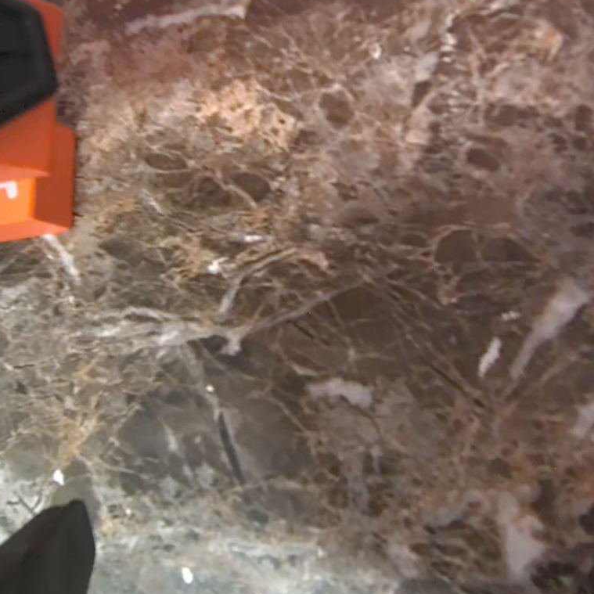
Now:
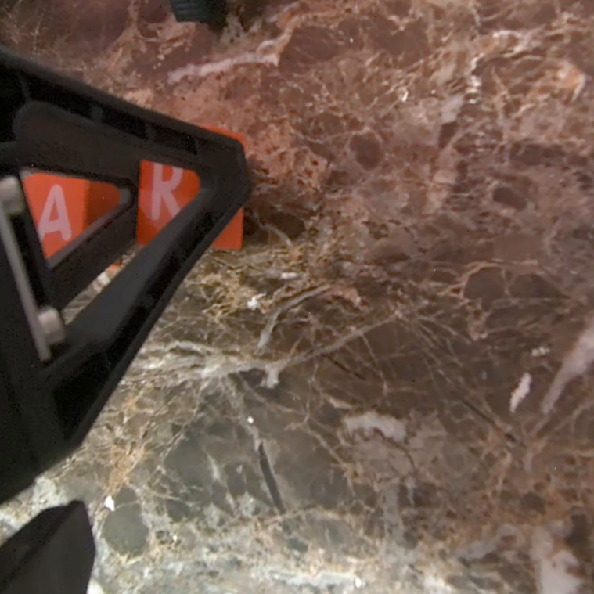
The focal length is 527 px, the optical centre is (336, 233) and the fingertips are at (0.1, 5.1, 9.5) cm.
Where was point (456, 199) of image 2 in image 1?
[428, 160]
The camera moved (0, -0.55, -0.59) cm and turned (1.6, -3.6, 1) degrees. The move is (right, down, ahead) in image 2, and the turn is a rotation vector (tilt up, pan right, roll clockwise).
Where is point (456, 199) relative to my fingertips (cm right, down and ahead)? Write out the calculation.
Same point in image 1: (428, 160)
Lens distortion: small, but non-square pixels can throw off triangulation
Depth by eye: about 13.4 cm
Right of the camera = (x - centre x) * depth / focal length = (456 - 336) * 13.4 / 527 = 3.1 cm
Down from the camera = (y - centre y) * depth / focal length = (199 - 233) * 13.4 / 527 = -0.9 cm
Offset = (right, down, depth) - fingertips = (3.1, -0.9, 13.4) - (0.1, 5.1, 9.5) = (3.0, -6.0, 3.9) cm
Would the fingertips close on that exact spot? no
